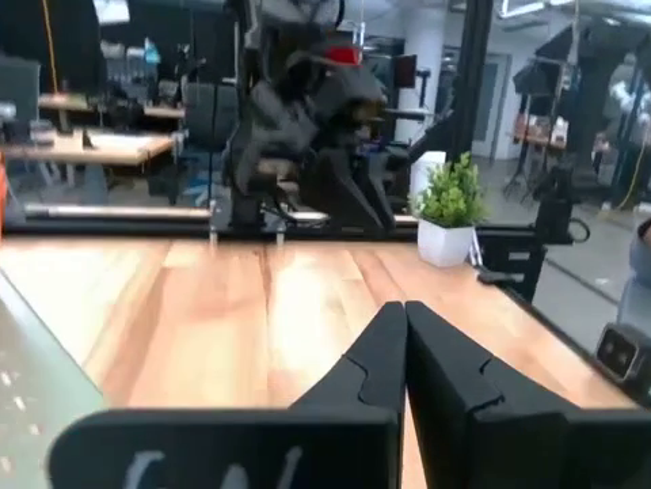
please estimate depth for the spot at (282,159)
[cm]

About 37.3 cm

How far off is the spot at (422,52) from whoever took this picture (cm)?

About 423.9 cm

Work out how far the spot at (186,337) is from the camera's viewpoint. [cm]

About 47.2 cm

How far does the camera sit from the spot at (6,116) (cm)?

About 205.0 cm

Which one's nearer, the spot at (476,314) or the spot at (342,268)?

The spot at (476,314)

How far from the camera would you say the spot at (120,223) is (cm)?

About 77.0 cm

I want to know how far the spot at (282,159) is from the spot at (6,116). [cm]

About 221.0 cm

